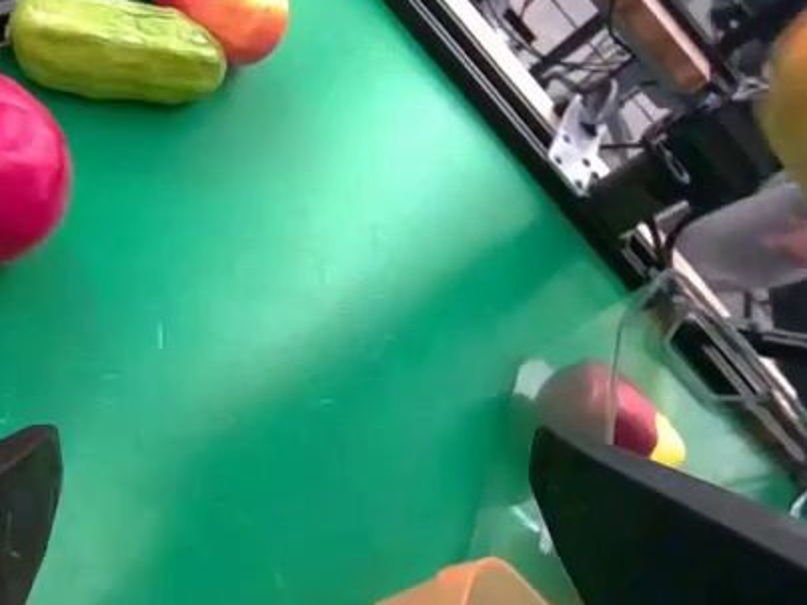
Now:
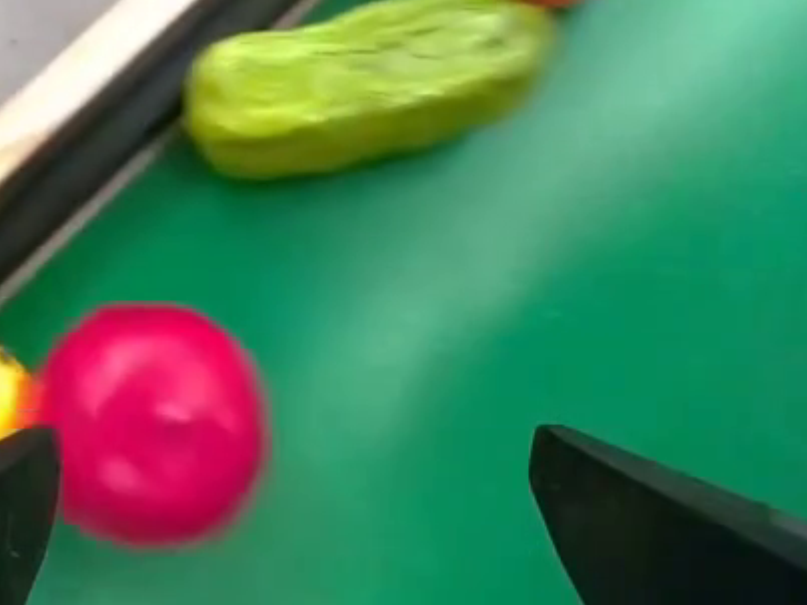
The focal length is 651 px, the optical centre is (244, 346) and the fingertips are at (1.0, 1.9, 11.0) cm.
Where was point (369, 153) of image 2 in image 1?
[123, 84]
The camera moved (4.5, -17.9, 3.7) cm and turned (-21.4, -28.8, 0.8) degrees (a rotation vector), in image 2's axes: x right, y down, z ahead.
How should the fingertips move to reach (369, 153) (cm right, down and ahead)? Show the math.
Same point in image 1: (123, 84)
Lens distortion: small
Without the rotation = (123, 84) rotated by (21.4, 28.8, -0.8) degrees = (470, -291)
Shift in y = -291 - 153 = -444 px
Pixels from centre = -291 - 346 = -637 px
Depth = (focal length * move down - pixels from centre * move ahead) / shift = (651 * (-17.9) - (-637) * 3.7) / (-444) = (-11652.9 - (-2356.9)) / (-444) = -9296 / (-444) = 20.9 cm
Right of the camera = (x - centre x) * depth / focal length = (369 - 244) * 20.9 / 651 = 4.0 cm
Down from the camera = (y - centre y) * depth / focal length = (153 - 346) * 20.9 / 651 = -6.2 cm
Offset = (right, down, depth) - fingertips = (4.0, -6.2, 20.9) - (1.0, 1.9, 11.0) = (3.0, -8.1, 9.9) cm
Is that point where the fingertips would close? no
